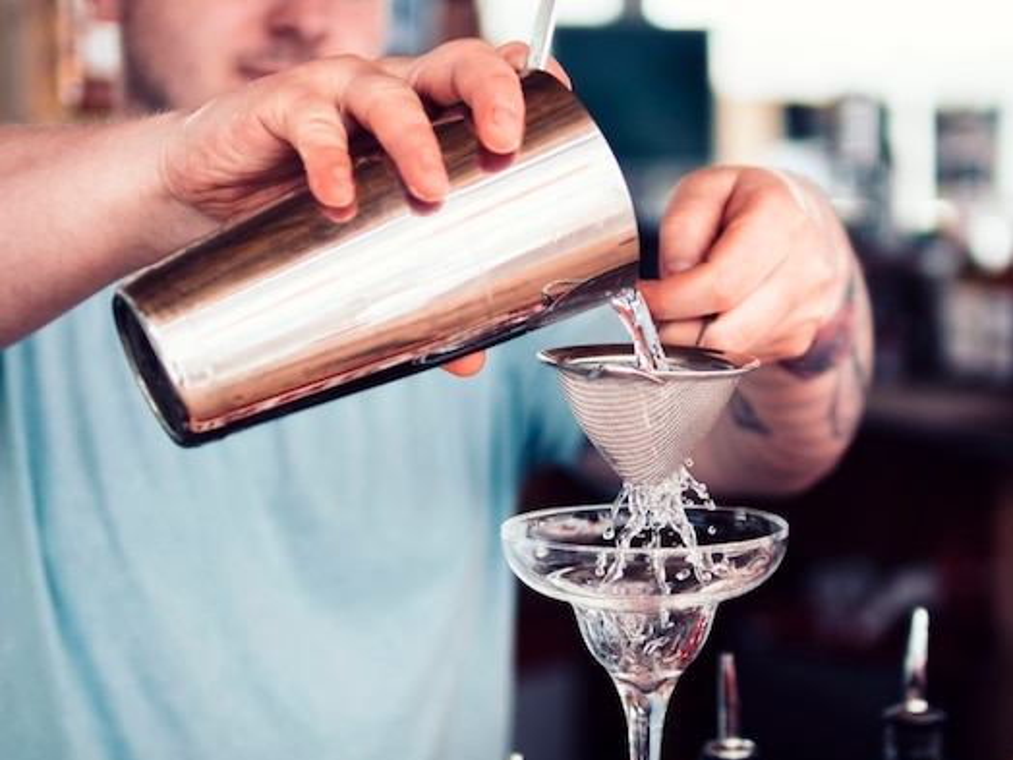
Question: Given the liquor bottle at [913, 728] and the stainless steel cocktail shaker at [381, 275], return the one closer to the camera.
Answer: Pretty sure it's the stainless steel cocktail shaker.

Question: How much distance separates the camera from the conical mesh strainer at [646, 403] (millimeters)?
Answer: Its depth is about 932 millimeters.

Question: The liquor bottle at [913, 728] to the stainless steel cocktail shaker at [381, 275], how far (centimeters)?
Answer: ~30.9 centimeters

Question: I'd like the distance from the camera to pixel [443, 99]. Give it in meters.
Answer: About 0.911 meters from the camera.

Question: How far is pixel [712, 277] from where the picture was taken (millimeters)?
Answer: It's about 986 millimeters away.

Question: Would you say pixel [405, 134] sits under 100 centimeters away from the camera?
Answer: Yep

